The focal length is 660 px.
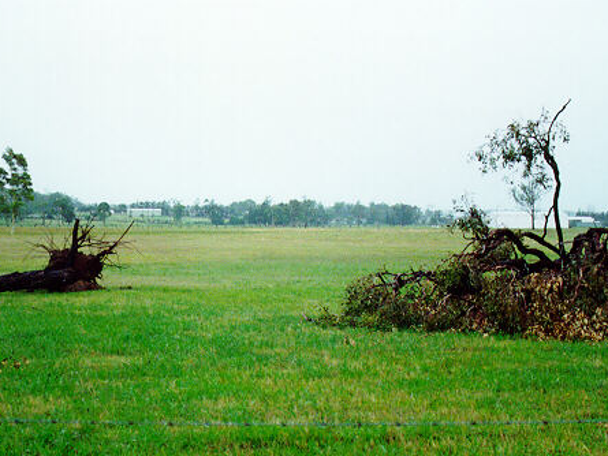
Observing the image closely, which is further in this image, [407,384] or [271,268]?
[271,268]

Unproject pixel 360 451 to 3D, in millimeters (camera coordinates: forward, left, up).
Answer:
(6545, -544, -2193)

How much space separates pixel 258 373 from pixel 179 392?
62.3 inches

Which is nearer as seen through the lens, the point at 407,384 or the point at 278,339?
the point at 407,384

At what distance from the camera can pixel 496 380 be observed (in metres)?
9.48

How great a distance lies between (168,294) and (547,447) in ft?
50.4

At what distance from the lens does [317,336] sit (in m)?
13.0

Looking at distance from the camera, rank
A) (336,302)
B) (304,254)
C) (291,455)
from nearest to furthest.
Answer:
(291,455) < (336,302) < (304,254)

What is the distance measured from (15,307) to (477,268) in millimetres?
11598

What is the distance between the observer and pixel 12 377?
9.34 m

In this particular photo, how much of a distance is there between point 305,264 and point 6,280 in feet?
63.0

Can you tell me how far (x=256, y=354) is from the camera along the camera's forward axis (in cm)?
1118

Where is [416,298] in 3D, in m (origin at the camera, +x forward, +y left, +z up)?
(14.70, -2.43, -1.54)

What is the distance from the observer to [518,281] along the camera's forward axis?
13597 millimetres

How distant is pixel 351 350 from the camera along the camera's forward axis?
38.6 ft

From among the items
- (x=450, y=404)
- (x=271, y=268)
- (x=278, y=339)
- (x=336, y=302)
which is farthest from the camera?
(x=271, y=268)

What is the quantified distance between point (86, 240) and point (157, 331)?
10.2m

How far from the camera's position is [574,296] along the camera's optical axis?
13.2 m

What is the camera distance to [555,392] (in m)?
8.87

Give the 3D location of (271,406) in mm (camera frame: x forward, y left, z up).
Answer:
(7973, 399, -2153)

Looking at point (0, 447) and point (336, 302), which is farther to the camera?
point (336, 302)

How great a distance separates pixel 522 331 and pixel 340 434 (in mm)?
7583

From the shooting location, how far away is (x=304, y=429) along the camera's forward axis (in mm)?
7083
